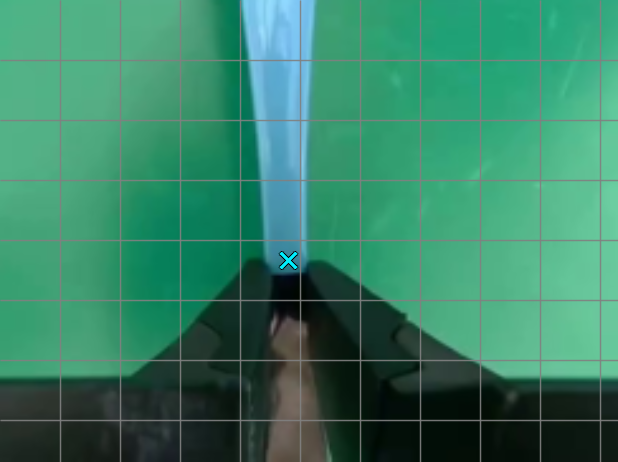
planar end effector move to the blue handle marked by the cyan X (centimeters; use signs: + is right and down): [-0.1, -0.5]
